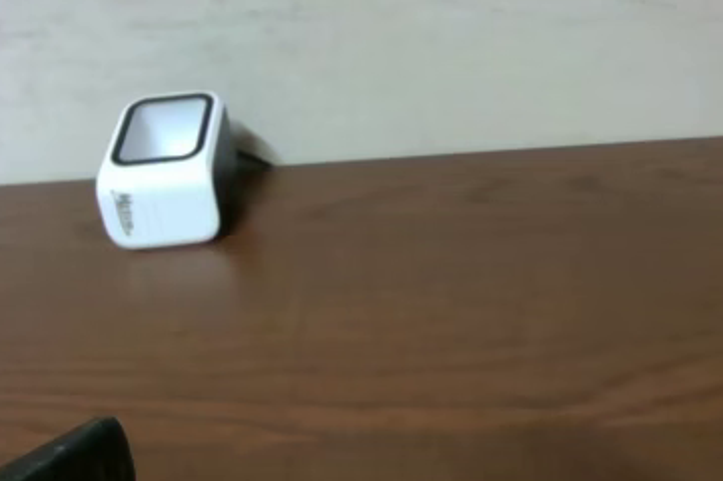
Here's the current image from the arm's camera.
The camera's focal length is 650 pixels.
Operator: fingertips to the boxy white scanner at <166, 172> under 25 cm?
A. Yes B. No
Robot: B
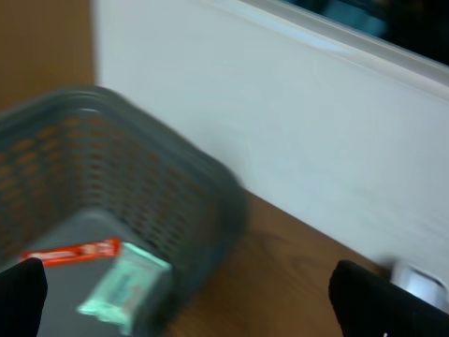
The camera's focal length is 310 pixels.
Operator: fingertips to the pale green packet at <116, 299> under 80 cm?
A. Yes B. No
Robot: A
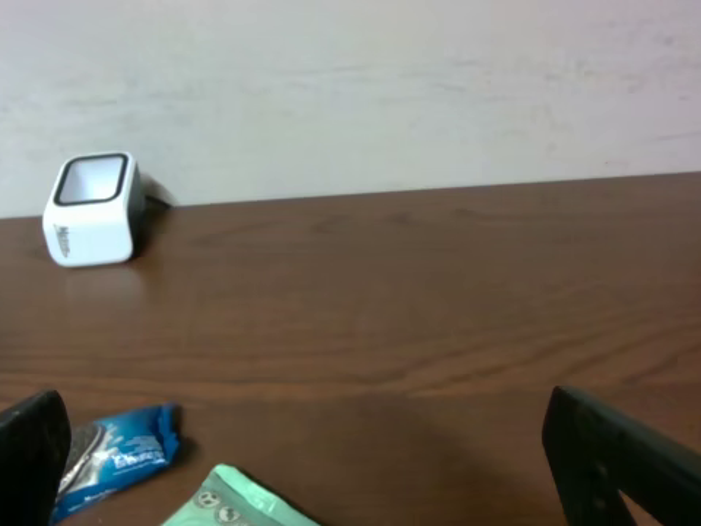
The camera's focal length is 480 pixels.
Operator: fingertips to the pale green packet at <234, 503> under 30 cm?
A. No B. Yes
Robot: B
